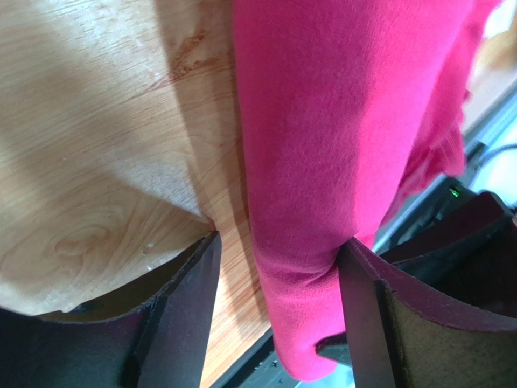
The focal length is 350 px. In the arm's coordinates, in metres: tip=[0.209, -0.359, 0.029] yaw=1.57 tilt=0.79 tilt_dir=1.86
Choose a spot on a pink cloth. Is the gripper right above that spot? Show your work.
Pink cloth: at (353, 65)
Going straight down, the gripper lands at: (278, 241)
Gap right in the picture ≈ 0.010 m
Gap up in the picture ≈ 0.076 m
Picture right, in the arm's axes = (cos(yaw), sin(yaw)) = (cos(1.57), sin(1.57)) = (0.001, 1.000)
Picture up, in the arm's axes = (-sin(yaw), cos(yaw)) = (-1.000, 0.001)
Move = gap right · picture right + gap up · picture up = 0.010 · (0.001, 1.000) + 0.076 · (-1.000, 0.001) = (-0.076, 0.010) m
New position = tip + move = (0.209, -0.359) + (-0.076, 0.010) = (0.133, -0.349) m
Length of the move = √((-0.076)² + 0.010²) = 0.077 m
Lined up (within 0.02 m)? 0.077 ≥ 0.02, so no
